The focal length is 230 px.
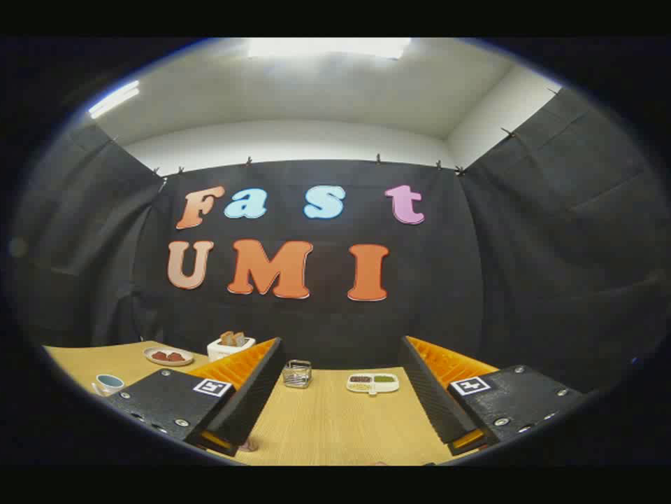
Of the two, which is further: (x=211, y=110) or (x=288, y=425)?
(x=211, y=110)

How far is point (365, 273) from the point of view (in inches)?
38.15

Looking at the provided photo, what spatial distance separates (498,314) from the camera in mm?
809

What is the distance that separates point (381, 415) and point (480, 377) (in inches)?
21.81

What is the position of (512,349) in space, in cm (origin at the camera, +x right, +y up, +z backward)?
(75.4, -46.4, -66.5)

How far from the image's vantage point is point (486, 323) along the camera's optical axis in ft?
2.853

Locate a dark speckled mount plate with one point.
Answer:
(170, 402)

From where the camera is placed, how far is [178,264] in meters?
0.993

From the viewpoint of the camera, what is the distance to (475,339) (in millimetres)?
881

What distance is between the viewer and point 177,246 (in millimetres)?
1019

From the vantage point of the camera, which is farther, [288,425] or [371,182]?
[371,182]

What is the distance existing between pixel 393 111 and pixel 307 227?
183.8 centimetres

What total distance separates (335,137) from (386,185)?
115.8cm

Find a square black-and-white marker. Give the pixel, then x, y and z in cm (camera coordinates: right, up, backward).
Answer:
[212,387], at (-5.3, -6.5, -7.0)

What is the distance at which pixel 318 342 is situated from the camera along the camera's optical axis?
89.2cm

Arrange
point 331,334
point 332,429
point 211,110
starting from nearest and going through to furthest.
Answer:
1. point 332,429
2. point 331,334
3. point 211,110

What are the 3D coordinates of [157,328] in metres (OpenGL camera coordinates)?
(-0.977, -0.464, -0.901)

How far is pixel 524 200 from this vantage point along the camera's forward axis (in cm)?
73.2

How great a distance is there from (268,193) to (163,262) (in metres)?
0.733
